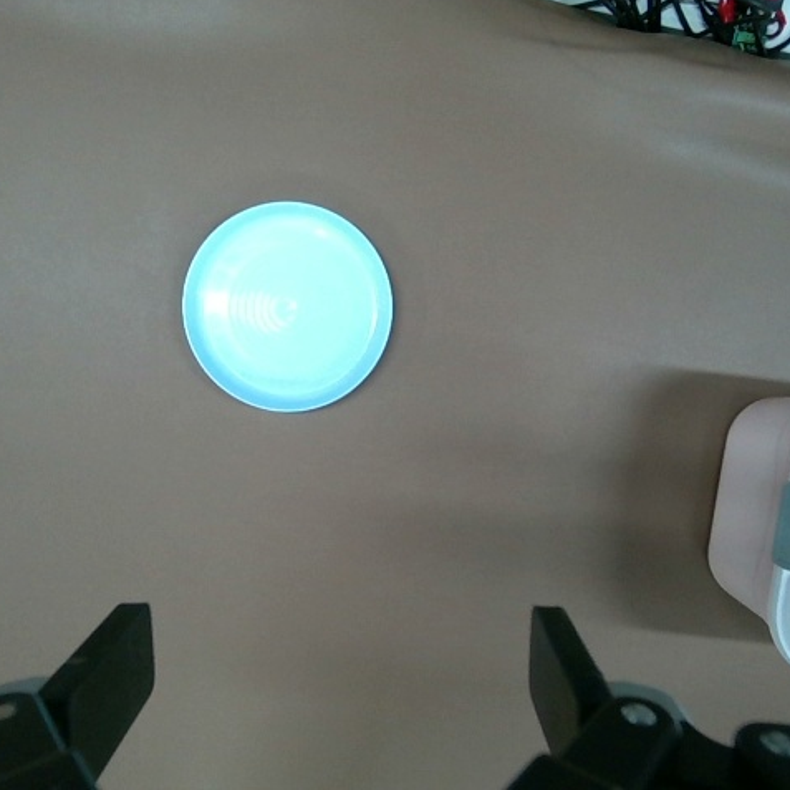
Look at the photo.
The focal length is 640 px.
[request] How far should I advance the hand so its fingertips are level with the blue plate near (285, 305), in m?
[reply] 0.428 m.
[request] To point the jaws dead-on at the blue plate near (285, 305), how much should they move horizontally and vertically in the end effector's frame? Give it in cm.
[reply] 7.7 cm to the left, 11.0 cm up.
